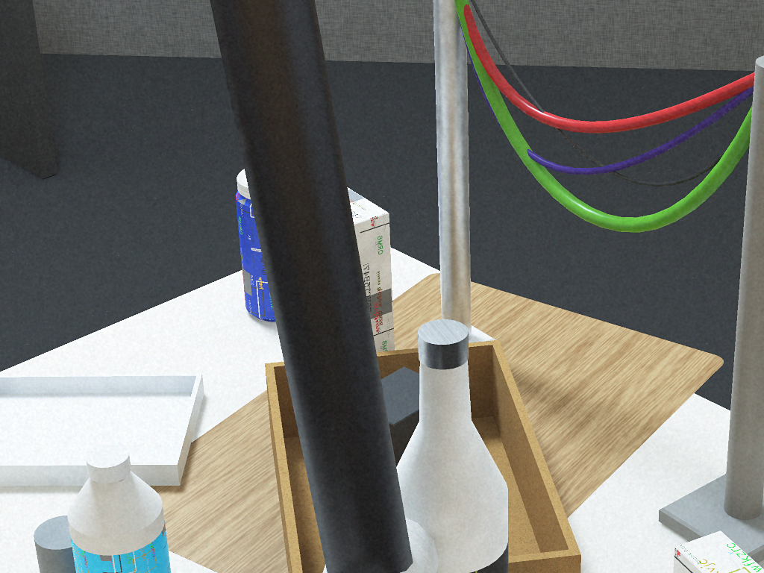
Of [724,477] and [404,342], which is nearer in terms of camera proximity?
[724,477]

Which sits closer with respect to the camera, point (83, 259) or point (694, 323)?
point (694, 323)

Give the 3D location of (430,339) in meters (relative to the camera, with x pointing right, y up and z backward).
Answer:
(0.028, -0.031, -0.981)

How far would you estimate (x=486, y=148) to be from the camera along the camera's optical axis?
3866 mm

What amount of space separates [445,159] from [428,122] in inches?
101.63

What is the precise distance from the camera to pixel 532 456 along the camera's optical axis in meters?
1.275

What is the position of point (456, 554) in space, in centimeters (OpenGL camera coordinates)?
(4.6, -16.4, -101.9)

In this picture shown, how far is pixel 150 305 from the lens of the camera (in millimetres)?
3268

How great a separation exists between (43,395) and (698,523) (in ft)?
1.964

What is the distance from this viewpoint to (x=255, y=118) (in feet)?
2.723

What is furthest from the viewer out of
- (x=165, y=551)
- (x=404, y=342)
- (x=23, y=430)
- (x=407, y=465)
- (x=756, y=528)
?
(x=404, y=342)

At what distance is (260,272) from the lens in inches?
62.46

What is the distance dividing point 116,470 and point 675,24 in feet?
10.784

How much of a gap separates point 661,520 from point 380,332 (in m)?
0.299

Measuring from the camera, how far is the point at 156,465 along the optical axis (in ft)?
4.504

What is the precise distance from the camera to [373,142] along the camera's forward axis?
3925mm

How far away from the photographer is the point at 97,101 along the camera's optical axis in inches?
165.99
